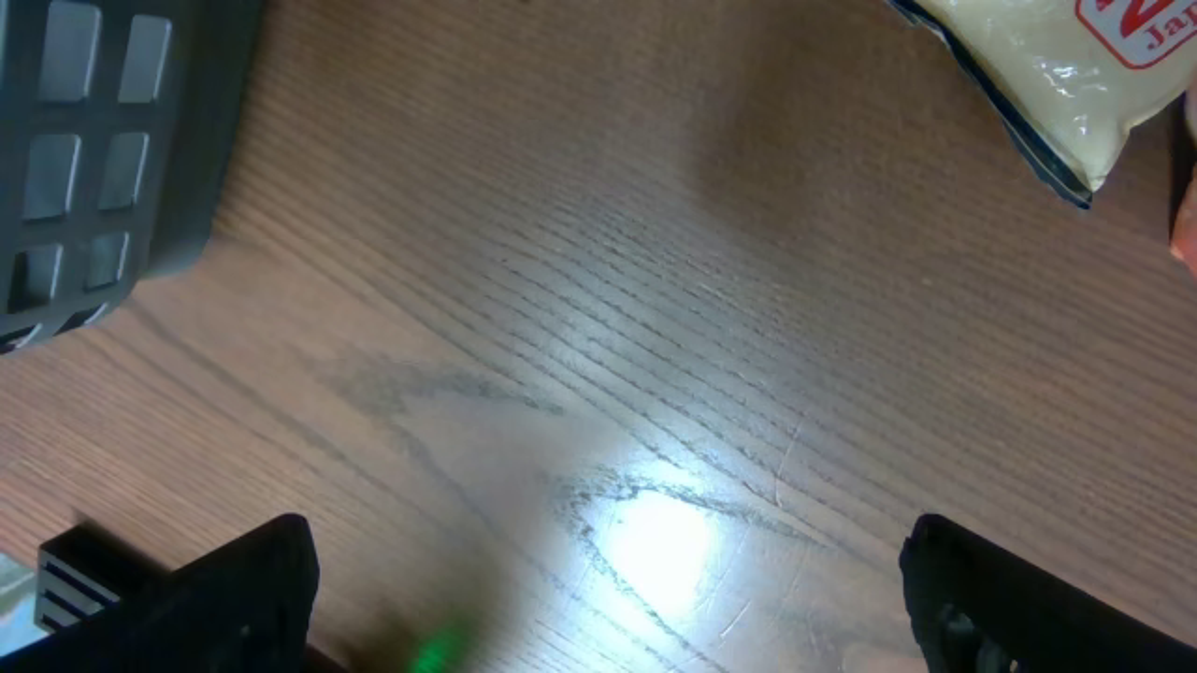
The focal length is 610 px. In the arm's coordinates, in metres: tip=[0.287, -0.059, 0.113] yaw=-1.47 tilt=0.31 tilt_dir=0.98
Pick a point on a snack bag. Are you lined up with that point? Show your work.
Snack bag: pixel (1081, 64)
Going straight down, the gripper lands at: (684, 346)
Offset right in the image ≈ 0.088 m
Offset up in the image ≈ 0.082 m
Image right, in the arm's axes = (cos(yaw), sin(yaw)) = (cos(-1.47), sin(-1.47)) = (0.101, -0.995)
Image up, in the arm's axes = (-sin(yaw), cos(yaw)) = (0.995, 0.101)
Move = offset right · image right + offset up · image up = 0.088 · (0.101, -0.995) + 0.082 · (0.995, 0.101) = (0.090, -0.079) m
Target = tip + move = (0.287, -0.059) + (0.090, -0.079) = (0.377, -0.138) m
Distance to move = √(0.090² + (-0.079)²) = 0.120 m
Lined up (within 0.02 m)? 0.120 ≥ 0.02, so no
